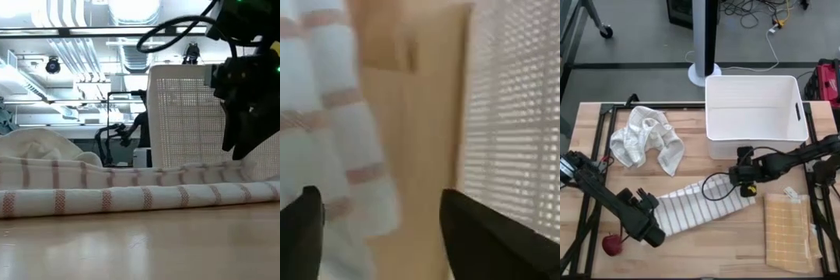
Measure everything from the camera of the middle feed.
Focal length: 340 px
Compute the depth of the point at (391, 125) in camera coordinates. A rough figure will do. 17 centimetres.
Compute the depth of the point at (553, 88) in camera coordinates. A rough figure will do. 13 centimetres.
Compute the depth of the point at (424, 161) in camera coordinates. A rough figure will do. 18 centimetres.
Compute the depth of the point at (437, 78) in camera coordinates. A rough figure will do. 19 centimetres.
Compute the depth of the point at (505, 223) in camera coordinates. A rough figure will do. 9 centimetres.
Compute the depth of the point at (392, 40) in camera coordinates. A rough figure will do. 17 centimetres.
